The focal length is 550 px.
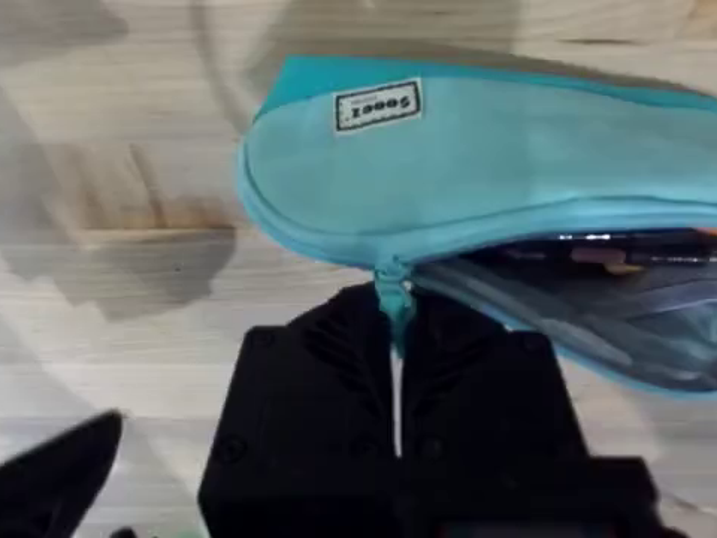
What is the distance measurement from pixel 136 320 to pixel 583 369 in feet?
0.87

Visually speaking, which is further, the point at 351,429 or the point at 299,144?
the point at 299,144

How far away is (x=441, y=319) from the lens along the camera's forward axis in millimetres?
152

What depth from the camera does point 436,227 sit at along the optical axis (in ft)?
0.63

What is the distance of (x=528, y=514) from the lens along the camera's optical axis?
87 millimetres

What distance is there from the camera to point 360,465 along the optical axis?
99 millimetres

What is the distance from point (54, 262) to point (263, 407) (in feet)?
0.79

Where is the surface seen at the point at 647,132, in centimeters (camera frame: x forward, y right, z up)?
(18.7, 10.3, 4.9)

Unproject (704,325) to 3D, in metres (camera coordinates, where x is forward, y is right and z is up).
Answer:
(0.225, 0.148, -0.024)

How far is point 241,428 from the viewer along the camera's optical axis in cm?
11.3

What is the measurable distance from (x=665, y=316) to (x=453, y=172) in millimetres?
117

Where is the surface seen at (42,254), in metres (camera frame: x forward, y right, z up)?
(0.306, -0.170, 0.008)

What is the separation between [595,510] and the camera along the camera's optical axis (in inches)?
3.42

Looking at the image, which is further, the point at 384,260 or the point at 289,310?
the point at 289,310

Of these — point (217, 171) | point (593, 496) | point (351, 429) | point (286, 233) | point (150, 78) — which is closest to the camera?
point (593, 496)

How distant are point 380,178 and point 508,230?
0.168 feet

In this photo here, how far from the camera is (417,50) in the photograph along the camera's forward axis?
23.5cm

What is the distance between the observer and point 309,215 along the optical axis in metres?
0.20

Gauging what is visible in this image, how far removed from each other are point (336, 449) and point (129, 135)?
0.22 m

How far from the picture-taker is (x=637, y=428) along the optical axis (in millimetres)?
344

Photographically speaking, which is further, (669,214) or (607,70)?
(607,70)

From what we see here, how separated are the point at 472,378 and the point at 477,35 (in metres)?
0.17

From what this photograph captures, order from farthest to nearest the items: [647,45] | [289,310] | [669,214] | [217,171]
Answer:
[289,310], [217,171], [647,45], [669,214]
